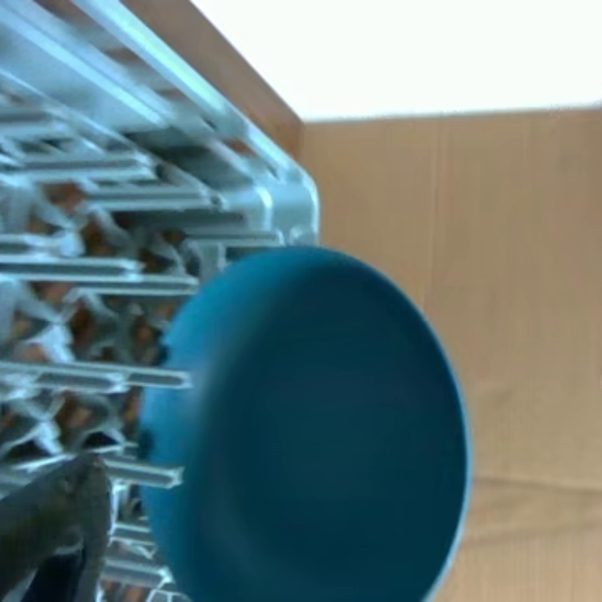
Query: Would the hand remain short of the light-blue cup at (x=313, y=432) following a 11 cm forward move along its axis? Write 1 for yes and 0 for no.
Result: 1
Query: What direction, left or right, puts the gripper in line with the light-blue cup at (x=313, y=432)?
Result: left
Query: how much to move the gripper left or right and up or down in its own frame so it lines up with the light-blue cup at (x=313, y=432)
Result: 4.1 cm to the left, 13.4 cm down
